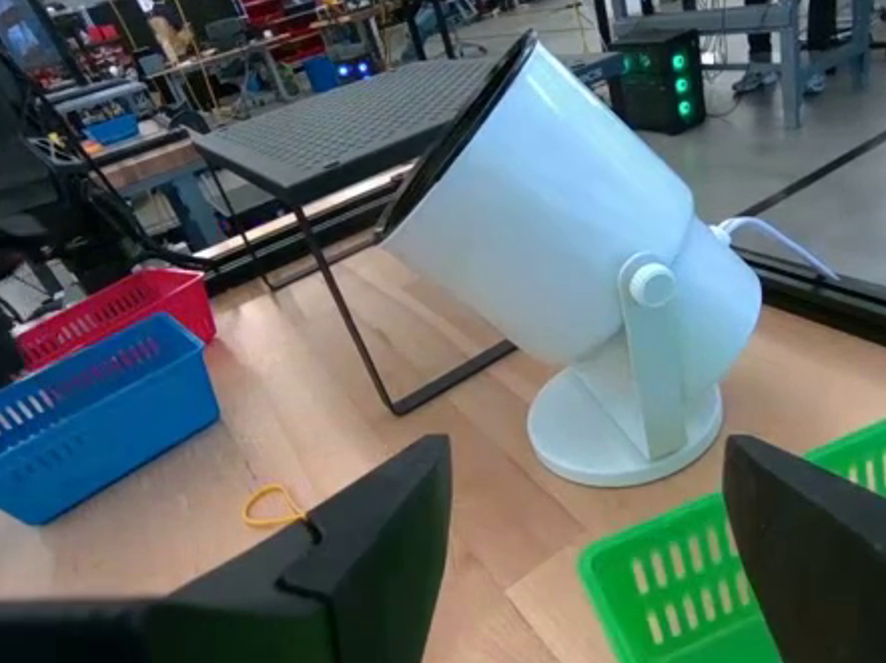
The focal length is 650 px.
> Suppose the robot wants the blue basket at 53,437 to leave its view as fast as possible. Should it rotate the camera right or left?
right
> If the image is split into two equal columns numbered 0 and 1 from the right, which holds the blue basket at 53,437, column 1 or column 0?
column 1
